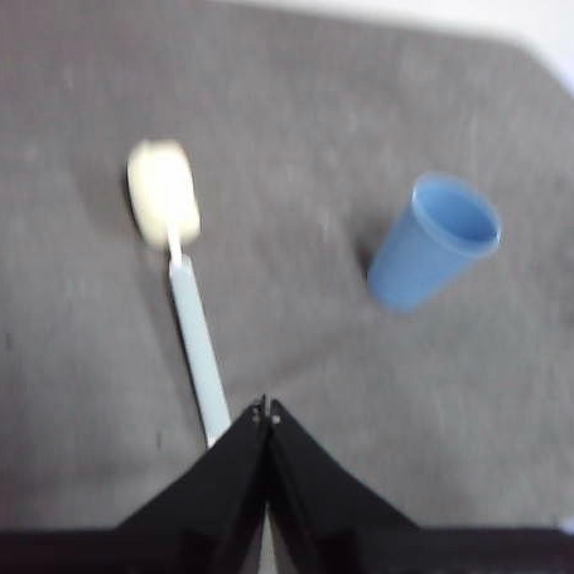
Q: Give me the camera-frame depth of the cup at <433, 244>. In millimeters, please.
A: 458 mm
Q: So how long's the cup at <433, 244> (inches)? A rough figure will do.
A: 5 in
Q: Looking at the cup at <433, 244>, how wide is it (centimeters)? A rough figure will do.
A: 7 cm
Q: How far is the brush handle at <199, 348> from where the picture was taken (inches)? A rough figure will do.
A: 17 in
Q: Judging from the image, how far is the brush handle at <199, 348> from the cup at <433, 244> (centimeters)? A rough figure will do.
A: 20 cm
